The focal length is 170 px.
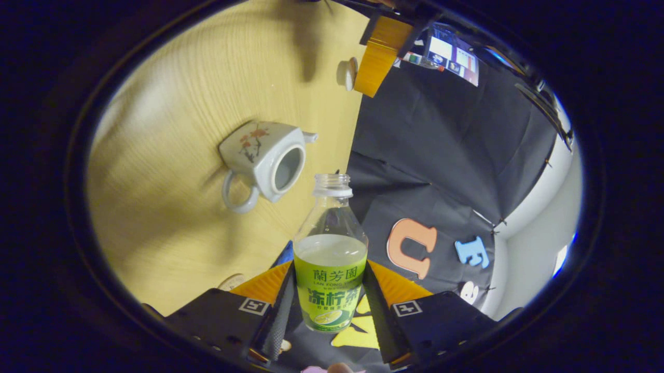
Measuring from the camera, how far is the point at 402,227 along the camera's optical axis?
757mm

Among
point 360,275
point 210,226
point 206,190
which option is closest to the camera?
point 360,275

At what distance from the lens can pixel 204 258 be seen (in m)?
0.191

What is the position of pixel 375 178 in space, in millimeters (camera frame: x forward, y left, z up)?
(954, -245, 81)

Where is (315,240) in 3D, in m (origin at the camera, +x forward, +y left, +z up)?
(0.111, 0.013, -0.040)

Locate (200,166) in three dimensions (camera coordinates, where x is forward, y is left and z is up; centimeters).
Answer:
(14.8, 15.8, 3.3)

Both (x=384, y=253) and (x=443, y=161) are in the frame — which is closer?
(x=384, y=253)

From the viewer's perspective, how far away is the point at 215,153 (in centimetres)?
16.5

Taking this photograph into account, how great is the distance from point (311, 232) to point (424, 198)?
3.159 feet

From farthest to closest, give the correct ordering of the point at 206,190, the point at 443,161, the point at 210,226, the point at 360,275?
the point at 443,161 > the point at 210,226 > the point at 206,190 > the point at 360,275

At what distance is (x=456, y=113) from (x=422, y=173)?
0.516 m

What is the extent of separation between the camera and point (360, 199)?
81.7 centimetres

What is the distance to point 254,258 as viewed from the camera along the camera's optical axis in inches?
14.65

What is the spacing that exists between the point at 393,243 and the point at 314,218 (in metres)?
0.690

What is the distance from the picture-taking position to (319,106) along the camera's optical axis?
381 mm

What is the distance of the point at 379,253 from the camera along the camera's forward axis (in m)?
0.655

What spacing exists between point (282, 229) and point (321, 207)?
40.0 cm

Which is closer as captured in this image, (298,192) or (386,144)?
(298,192)

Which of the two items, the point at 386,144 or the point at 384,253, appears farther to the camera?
the point at 386,144

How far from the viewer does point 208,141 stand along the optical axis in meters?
0.146

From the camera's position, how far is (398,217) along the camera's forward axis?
78.7 cm

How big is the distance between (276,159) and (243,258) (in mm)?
311

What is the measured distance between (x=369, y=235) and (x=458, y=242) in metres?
0.659
